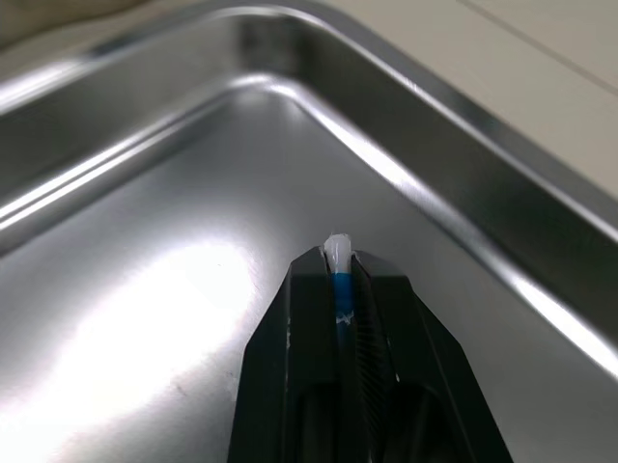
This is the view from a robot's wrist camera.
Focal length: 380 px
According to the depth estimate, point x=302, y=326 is 7 cm from the camera.
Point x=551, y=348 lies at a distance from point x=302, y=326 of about 9 cm.
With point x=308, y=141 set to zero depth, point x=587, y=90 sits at 3 cm.
